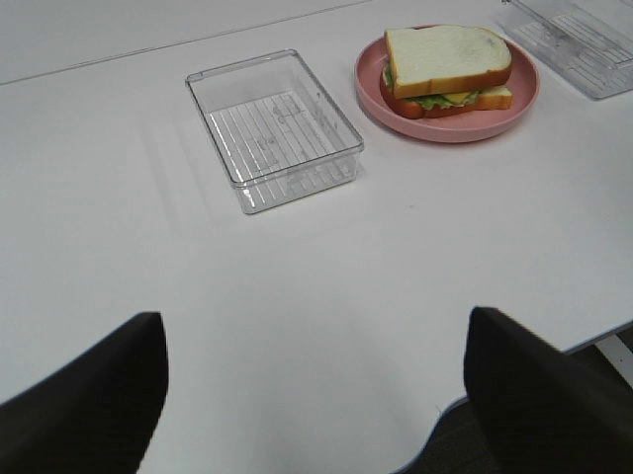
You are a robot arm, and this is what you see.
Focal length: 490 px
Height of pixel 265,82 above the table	1.8cm.
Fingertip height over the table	24.3cm.
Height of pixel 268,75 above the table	2.7cm.
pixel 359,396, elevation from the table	0.0cm.
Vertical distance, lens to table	35.6cm.
